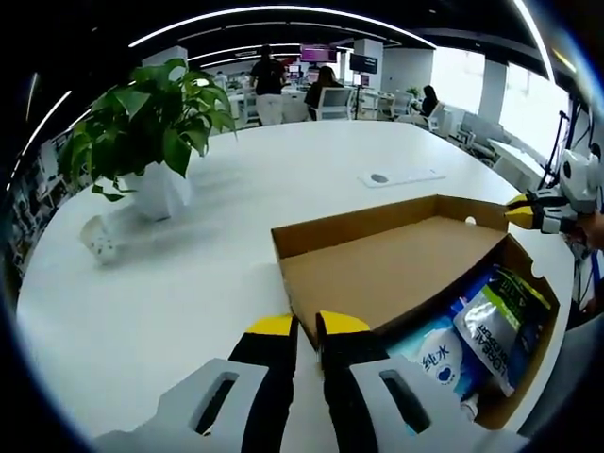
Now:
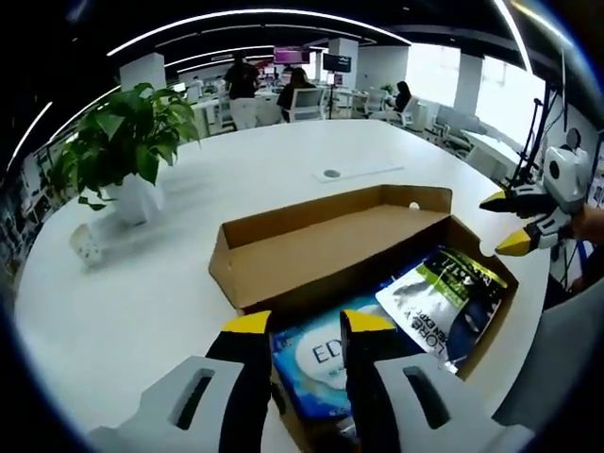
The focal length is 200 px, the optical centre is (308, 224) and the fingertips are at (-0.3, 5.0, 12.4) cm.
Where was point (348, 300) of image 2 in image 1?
[424, 324]
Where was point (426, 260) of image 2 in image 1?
[488, 280]
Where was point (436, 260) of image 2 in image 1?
[496, 281]
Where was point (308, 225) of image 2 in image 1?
[365, 235]
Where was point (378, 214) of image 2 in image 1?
[432, 227]
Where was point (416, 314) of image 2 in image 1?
[486, 338]
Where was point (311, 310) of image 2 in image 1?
[388, 334]
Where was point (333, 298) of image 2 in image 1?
[411, 323]
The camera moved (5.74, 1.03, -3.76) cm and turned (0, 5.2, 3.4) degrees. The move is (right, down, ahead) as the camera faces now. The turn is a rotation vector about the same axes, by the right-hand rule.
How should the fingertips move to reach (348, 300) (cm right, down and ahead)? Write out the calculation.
Match in image 1: (424, 324)
Lens distortion: too large to triangulate
Depth: about 20.3 cm
Right of the camera: about 4.3 cm
Down from the camera: about 8.2 cm
From the fingertips = (right, down, depth) - fingertips = (4.3, 8.2, 20.3) - (-0.3, 5.0, 12.4) = (4.6, 3.2, 7.9) cm
Between the fingers? no
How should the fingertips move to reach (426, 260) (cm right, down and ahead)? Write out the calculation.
Match in image 1: (488, 280)
Lens distortion: too large to triangulate
Depth: about 21.6 cm
Right of the camera: about 14.6 cm
Down from the camera: about 4.4 cm
From the fingertips = (right, down, depth) - fingertips = (14.6, 4.4, 21.6) - (-0.3, 5.0, 12.4) = (14.9, -0.6, 9.2) cm
Between the fingers? no
